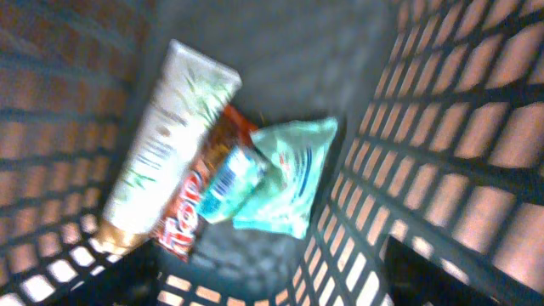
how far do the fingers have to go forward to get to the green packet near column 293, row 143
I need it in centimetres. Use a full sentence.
Counting only the direction the gripper points, the green packet near column 293, row 143 is ahead of the jaw tips by 17.3 centimeters.
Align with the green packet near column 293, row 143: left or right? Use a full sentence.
Relative to my fingers, the green packet near column 293, row 143 is on my right.
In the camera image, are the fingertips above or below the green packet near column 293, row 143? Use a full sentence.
In the camera image, the fingertips are below the green packet near column 293, row 143.
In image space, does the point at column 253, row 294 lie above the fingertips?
No.
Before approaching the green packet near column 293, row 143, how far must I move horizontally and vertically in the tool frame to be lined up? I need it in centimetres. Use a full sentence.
To line the gripper up with the green packet near column 293, row 143 in its own frame, it should move 2.0 centimeters to the right and 3.6 centimeters down.
